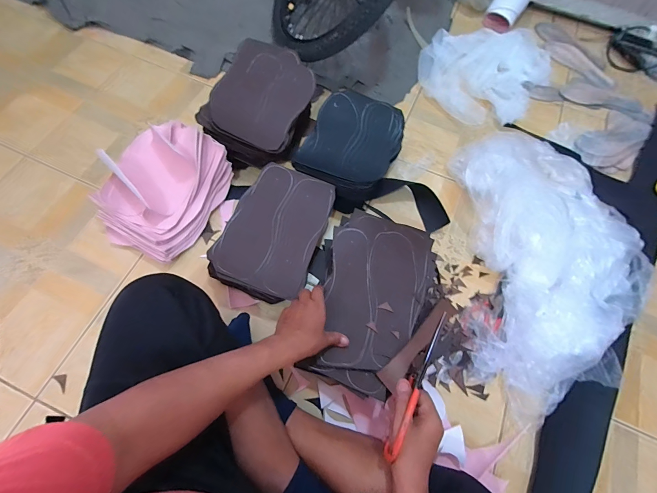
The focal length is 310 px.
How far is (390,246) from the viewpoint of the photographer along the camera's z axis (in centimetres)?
62.0

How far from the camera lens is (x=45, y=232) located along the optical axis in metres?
0.69

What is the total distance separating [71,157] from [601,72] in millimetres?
1503

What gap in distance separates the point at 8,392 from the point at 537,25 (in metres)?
1.70

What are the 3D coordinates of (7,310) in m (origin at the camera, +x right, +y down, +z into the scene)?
(-0.632, 0.125, 0.610)

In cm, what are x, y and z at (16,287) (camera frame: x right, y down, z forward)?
(-63.3, 8.2, 62.8)

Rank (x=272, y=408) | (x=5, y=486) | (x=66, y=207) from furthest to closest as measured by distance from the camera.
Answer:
(x=66, y=207) → (x=272, y=408) → (x=5, y=486)

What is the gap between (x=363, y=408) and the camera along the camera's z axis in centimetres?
57.2

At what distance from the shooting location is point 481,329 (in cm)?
61.6

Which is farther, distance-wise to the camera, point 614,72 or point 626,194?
point 614,72

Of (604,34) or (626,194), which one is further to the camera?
(604,34)

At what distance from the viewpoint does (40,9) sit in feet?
3.05

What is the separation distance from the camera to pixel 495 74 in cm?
90.8

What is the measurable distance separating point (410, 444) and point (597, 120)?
1003mm

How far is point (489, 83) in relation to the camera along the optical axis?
90.5cm

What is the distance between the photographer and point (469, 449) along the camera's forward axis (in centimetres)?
55.1

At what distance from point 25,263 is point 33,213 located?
0.423 ft

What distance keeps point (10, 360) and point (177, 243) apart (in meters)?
0.36

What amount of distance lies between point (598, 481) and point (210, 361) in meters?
0.69

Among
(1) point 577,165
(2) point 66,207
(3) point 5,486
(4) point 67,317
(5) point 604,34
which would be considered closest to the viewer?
(3) point 5,486

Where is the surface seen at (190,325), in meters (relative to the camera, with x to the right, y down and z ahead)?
(-0.198, 0.113, 0.445)

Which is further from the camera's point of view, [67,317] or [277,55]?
[277,55]

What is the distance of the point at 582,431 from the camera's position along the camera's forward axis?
563 mm
